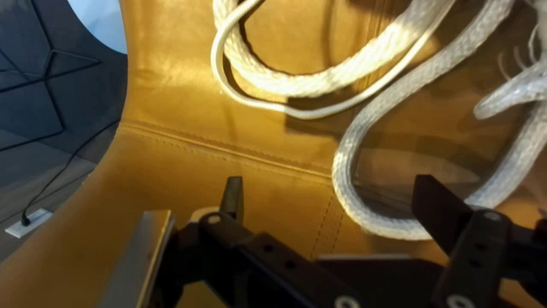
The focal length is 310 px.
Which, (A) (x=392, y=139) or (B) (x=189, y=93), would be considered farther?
(B) (x=189, y=93)

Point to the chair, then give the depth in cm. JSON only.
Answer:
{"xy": [192, 171], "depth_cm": 25.2}

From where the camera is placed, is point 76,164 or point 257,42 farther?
point 76,164

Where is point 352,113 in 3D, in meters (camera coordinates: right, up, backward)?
(0.058, 0.029, -0.227)

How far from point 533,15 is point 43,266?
0.314 meters

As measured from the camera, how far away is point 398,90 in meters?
0.205

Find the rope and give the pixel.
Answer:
[294, 83]

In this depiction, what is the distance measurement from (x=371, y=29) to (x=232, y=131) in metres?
0.128

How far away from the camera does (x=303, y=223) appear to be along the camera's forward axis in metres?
0.224

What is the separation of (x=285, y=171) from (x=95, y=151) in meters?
1.601

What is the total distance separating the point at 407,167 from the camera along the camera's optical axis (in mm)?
224

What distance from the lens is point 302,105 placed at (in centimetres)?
23.9

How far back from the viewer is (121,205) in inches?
8.93

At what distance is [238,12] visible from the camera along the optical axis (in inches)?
8.88

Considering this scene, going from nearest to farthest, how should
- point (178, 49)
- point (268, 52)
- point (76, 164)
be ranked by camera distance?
point (268, 52), point (178, 49), point (76, 164)

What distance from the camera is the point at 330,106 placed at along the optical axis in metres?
0.229

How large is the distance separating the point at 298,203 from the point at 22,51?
1803 mm

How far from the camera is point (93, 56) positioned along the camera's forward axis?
131.3 centimetres

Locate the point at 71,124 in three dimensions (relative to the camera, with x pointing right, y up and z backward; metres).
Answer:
(-0.999, 0.146, -1.558)
